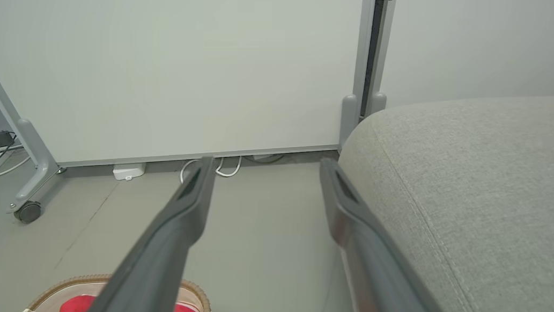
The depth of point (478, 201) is 9.4in.
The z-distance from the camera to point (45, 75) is 25.8in.
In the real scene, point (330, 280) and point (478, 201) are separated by 15.2in, point to point.
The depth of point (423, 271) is 8.8in.
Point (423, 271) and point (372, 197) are 4.4in apart.
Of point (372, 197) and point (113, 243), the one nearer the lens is point (372, 197).
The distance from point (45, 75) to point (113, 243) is 18.9in.
